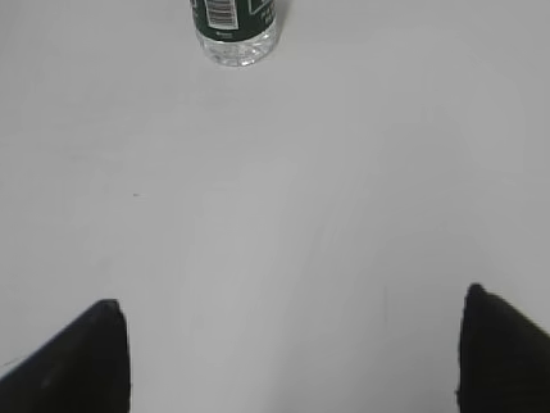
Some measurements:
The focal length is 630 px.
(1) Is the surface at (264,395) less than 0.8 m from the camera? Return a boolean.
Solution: True
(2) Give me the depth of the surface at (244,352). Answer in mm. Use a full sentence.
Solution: From where the picture was taken, the surface at (244,352) is about 352 mm away.
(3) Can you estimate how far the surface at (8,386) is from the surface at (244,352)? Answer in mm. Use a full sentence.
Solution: distance from the surface at (244,352) to the surface at (8,386) is roughly 271 mm
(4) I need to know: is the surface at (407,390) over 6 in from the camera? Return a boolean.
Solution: True
